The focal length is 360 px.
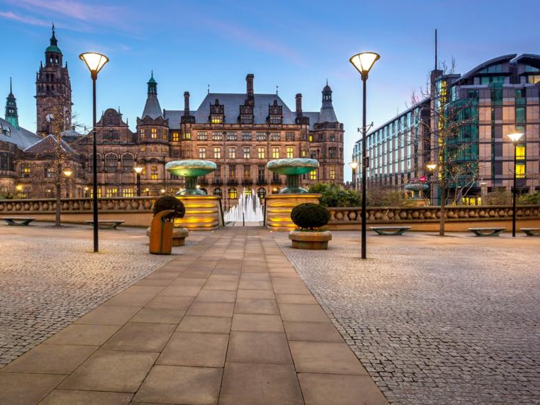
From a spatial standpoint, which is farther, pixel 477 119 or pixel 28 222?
pixel 477 119

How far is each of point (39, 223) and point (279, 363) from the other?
24.3 metres

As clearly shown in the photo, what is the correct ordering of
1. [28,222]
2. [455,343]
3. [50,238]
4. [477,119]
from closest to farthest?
[455,343] → [50,238] → [28,222] → [477,119]

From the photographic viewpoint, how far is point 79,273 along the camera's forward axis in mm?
7941

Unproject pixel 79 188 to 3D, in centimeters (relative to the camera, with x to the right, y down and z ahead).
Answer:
(-3250, -245, 5992)

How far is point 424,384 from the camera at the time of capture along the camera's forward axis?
3.32 metres

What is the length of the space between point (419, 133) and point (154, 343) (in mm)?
68655

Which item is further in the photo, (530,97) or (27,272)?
(530,97)

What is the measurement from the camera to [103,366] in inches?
135

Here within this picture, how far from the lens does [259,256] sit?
1110cm

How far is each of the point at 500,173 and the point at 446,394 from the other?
2558 inches

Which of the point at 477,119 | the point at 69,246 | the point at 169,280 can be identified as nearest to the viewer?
the point at 169,280

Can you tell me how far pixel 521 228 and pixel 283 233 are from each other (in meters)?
14.4

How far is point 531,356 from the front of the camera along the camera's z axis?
3.99m

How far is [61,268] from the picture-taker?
8482mm

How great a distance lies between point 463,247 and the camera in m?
14.5

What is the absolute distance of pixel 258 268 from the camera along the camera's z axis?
9.02 meters

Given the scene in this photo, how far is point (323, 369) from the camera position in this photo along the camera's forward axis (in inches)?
139

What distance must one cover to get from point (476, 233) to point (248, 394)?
68.6ft

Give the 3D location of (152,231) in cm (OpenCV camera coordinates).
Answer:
(-365, 90, 1097)

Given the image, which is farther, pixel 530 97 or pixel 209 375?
pixel 530 97

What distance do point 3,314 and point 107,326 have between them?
169 cm

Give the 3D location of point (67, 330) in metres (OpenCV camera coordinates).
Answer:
(-2.52, 1.60, 4.38)
